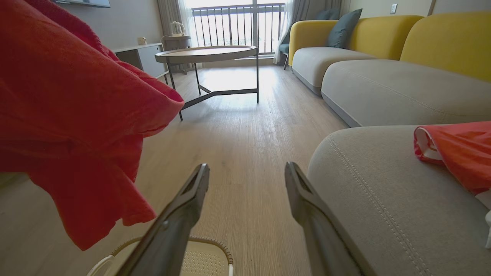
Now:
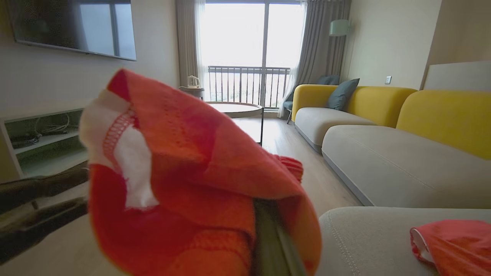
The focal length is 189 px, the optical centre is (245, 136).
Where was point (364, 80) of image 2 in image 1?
[367, 11]
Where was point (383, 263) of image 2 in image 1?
[385, 167]
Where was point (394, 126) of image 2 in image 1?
[398, 58]
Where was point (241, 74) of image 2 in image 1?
[230, 15]
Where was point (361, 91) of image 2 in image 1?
[363, 24]
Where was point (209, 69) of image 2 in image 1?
[193, 13]
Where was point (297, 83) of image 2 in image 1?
[293, 22]
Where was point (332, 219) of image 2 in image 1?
[333, 139]
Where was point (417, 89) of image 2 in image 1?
[424, 15]
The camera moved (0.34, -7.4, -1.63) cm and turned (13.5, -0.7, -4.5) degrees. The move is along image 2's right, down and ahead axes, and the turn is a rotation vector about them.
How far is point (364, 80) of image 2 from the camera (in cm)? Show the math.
In image 1: (367, 11)
Lens distortion: small
Without the rotation = (367, 11) rotated by (-13.5, 0.7, 4.5) degrees = (364, 75)
Disparity in y = 75 - 80 = -5 px, too small to triangulate
Depth by eye: about 249.7 cm
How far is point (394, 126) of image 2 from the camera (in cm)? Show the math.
In image 1: (398, 58)
Lens distortion: small
Without the rotation = (398, 58) rotated by (-13.5, 0.7, 4.5) degrees = (396, 117)
Disparity in y = 117 - 126 = -9 px, too small to triangulate
Depth by eye: about 154.8 cm
